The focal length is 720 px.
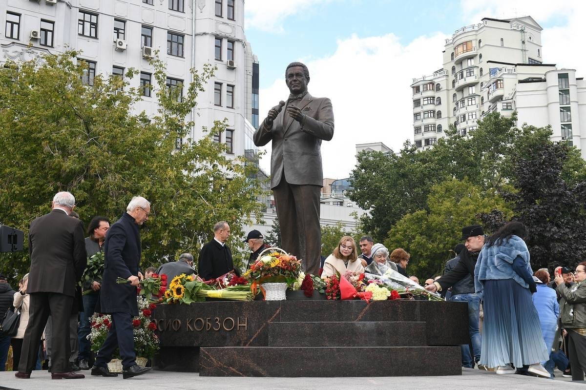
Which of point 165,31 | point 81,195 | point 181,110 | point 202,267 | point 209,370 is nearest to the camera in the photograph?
point 209,370

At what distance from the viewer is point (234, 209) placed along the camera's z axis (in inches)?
1043

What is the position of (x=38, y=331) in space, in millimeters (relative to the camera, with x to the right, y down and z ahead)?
(-2838, 1518, 8039)

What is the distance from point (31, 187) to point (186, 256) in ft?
44.0

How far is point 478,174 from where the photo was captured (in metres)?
49.4

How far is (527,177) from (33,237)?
71.4 ft

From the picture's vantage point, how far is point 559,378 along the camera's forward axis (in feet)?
37.1

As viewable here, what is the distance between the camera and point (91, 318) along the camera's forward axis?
29.6 ft

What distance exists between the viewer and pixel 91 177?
79.6 ft

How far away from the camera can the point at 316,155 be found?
31.5ft

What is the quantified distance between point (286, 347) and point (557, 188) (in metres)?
21.2

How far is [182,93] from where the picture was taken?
155 ft

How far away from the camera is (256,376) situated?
751cm

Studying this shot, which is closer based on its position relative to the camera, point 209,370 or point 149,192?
point 209,370

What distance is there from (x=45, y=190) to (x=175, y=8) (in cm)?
2715

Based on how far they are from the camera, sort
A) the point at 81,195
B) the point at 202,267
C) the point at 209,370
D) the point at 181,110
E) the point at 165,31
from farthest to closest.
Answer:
the point at 165,31 → the point at 181,110 → the point at 81,195 → the point at 202,267 → the point at 209,370

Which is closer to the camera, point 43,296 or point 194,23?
point 43,296

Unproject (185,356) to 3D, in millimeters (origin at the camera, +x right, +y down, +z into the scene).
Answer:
(-1335, 2013, 8984)

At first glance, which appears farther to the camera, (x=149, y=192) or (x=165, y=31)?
(x=165, y=31)

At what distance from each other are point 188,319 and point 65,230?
5.95 ft

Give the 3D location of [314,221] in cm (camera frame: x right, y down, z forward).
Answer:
(28, 34, 940)

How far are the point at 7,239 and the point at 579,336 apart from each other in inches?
361

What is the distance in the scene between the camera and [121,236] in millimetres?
8102
